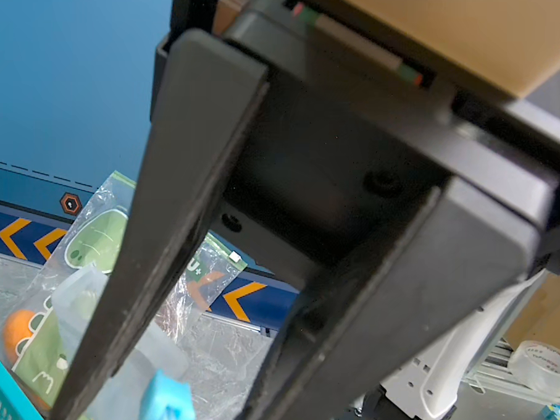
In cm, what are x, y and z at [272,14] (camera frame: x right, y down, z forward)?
(-0.3, -3.7, 9.3)

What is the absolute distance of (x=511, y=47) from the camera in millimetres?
91

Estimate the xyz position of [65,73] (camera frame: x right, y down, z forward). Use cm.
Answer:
(-36.8, -22.5, 67.7)

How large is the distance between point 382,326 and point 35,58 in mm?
773

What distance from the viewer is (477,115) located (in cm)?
10.2

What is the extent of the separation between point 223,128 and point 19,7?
75.1cm

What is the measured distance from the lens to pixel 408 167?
91mm

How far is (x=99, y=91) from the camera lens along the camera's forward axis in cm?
69.4

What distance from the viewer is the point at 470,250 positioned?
8.3 cm

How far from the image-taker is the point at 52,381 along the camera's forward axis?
42.2 cm

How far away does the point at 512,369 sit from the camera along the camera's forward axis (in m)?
0.956

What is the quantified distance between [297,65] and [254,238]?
0.055 metres

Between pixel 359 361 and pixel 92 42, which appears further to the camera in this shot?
pixel 92 42

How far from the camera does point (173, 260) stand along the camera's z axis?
0.095 meters

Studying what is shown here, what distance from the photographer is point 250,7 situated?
93mm

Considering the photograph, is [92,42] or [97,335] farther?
[92,42]

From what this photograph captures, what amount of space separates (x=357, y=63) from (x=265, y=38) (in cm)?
1.9

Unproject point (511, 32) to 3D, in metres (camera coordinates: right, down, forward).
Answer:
(0.036, -0.027, 0.088)

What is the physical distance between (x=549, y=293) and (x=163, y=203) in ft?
3.433

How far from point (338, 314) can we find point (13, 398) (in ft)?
1.328

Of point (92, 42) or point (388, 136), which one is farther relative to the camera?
point (92, 42)
